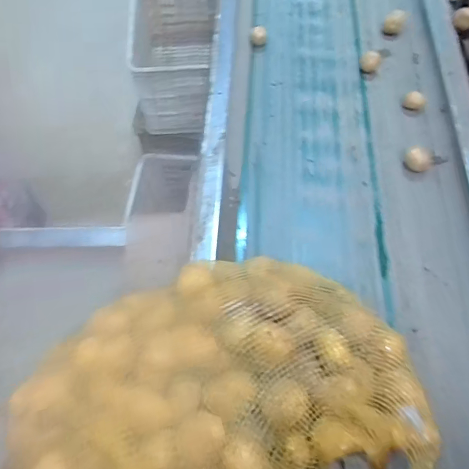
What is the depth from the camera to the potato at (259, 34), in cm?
91.8
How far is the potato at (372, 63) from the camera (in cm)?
87.3
